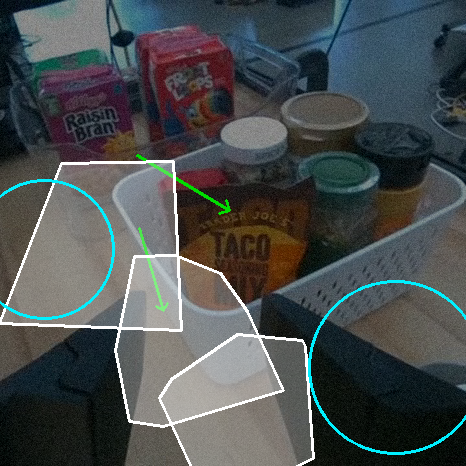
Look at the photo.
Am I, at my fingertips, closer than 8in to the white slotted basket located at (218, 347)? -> yes
